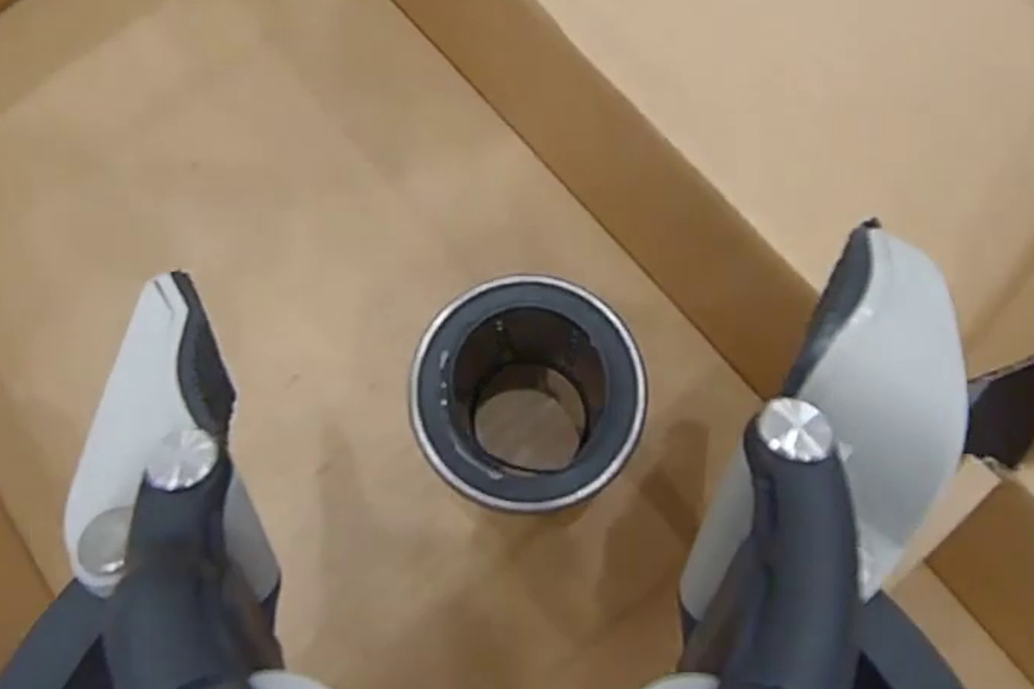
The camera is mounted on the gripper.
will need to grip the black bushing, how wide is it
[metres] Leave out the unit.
0.050

